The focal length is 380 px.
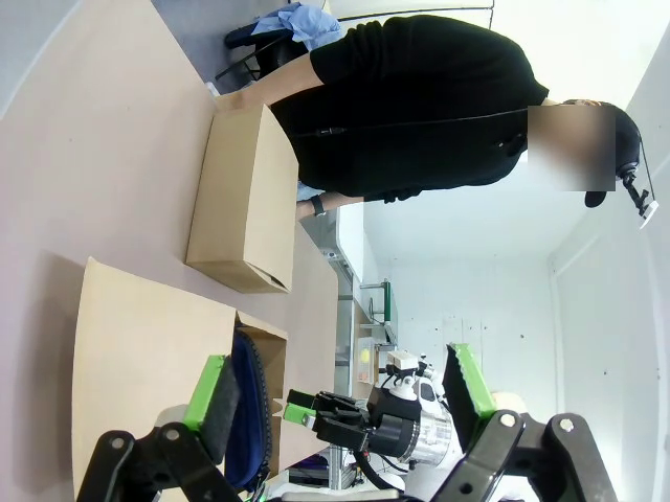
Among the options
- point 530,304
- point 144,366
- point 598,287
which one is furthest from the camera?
point 530,304

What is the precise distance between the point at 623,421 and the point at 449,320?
189.8cm

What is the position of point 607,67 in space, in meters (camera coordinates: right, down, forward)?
(1.905, -1.321, 1.912)

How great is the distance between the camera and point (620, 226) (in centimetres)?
236.2

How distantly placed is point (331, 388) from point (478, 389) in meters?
1.142

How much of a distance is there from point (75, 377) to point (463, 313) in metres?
3.584

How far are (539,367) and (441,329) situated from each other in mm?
1037

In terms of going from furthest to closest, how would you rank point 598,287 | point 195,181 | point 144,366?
point 598,287 → point 195,181 → point 144,366

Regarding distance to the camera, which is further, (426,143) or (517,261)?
(517,261)

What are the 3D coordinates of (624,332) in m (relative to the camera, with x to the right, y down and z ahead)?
(2.125, 0.555, 2.170)

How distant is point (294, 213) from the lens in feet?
2.058

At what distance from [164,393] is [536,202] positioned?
10.700ft

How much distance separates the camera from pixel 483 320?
3.411m

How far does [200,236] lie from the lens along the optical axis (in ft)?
1.526

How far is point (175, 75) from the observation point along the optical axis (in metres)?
0.432

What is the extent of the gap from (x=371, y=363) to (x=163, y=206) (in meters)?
2.119

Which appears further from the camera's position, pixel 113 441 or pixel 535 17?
pixel 535 17

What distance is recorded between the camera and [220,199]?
1.552ft

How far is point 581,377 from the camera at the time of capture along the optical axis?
8.720 ft

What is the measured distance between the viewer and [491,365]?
3.211m

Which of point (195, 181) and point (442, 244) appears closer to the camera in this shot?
point (195, 181)

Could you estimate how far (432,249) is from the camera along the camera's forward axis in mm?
3638

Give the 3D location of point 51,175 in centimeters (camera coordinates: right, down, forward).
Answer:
(-24.5, -7.0, 25.8)
